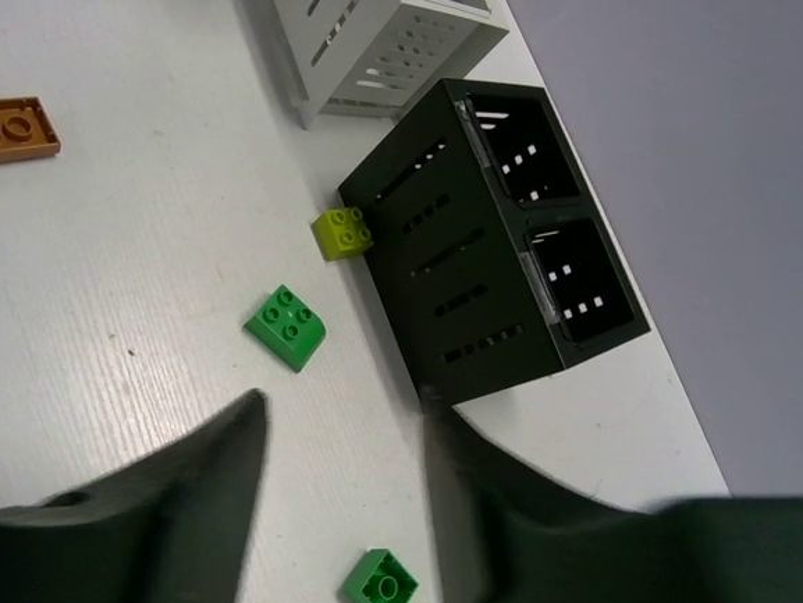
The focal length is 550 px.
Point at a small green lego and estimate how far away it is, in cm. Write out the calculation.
Position in the image: (284, 323)
Edges: (263, 305), (314, 351)
Apparent size = sqrt((314 - 263)**2 + (351 - 305)**2) = 69 px
True size ~ 4.5 cm
Depth = focal length * true size / apparent size = 550 * 4.5 / 69 = 35.9 cm
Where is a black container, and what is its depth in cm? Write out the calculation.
Position in the image: (500, 279)
Edges: (421, 101), (541, 376)
Apparent size = sqrt((541 - 421)**2 + (376 - 101)**2) = 300 px
True size ~ 18.5 cm
Depth = focal length * true size / apparent size = 550 * 18.5 / 300 = 33.9 cm
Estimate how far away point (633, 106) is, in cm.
58.9
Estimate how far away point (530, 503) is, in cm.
7.5
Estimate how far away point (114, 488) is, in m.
0.081
